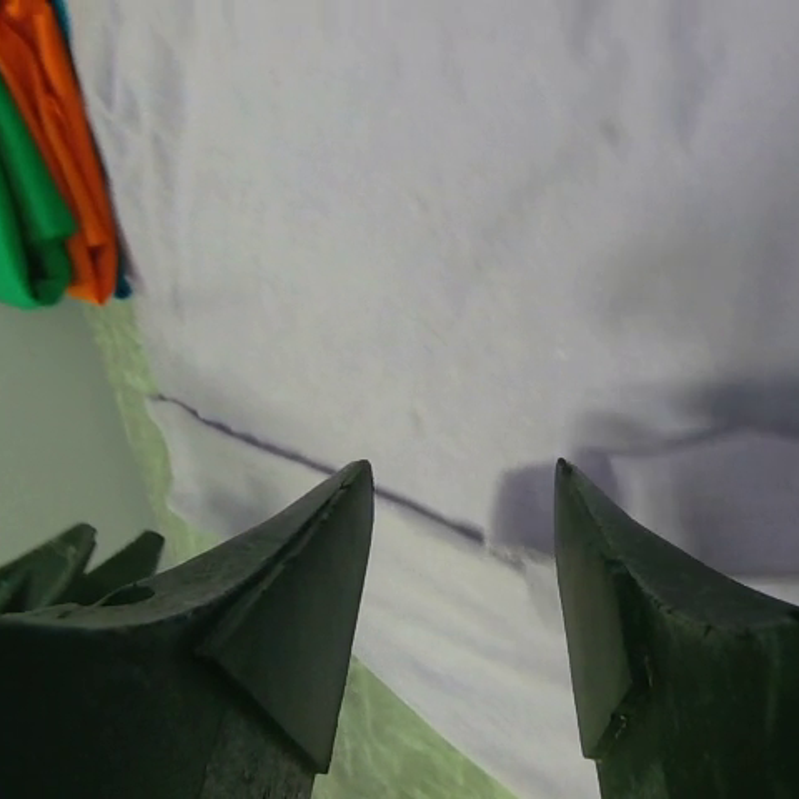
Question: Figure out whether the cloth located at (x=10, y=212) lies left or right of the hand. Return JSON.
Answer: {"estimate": "left"}

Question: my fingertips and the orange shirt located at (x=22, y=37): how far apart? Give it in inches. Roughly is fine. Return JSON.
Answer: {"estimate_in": 16}

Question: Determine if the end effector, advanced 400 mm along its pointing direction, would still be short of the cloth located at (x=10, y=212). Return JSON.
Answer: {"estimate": false}

